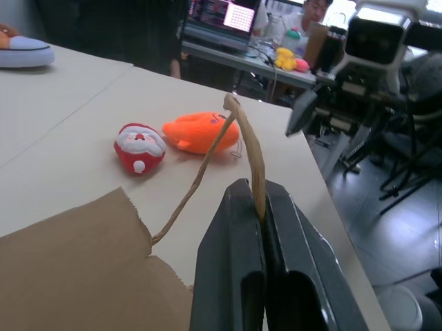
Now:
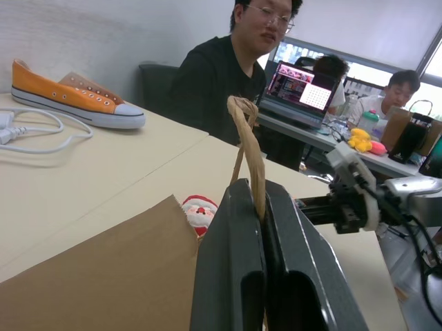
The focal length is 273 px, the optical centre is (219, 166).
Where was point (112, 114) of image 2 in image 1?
[7, 49]
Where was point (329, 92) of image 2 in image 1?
[252, 11]
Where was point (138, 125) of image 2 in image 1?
[45, 62]
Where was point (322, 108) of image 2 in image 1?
[247, 30]
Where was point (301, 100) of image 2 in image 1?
[225, 23]
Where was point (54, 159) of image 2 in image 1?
out of view
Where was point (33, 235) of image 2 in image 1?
out of view
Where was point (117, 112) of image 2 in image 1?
[13, 46]
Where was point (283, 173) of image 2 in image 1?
[217, 97]
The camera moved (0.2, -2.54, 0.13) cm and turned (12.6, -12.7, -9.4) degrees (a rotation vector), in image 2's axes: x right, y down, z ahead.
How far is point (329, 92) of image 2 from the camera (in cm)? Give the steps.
In image 1: (252, 11)
Lens distortion: small
With the camera's turn undone = (252, 11) rotated by (-12.6, 12.7, 9.4) degrees = (330, 88)
Disparity in y = 88 − 92 = -4 px, too small to triangulate
Estimated depth ≈ 134.1 cm
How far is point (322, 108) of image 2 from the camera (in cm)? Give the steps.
In image 1: (247, 30)
Lens distortion: small
With the camera's turn undone = (247, 30) rotated by (-12.6, 12.7, 9.4) degrees = (323, 104)
Disparity in y = 104 − 108 = -4 px, too small to triangulate
Estimated depth ≈ 136.2 cm
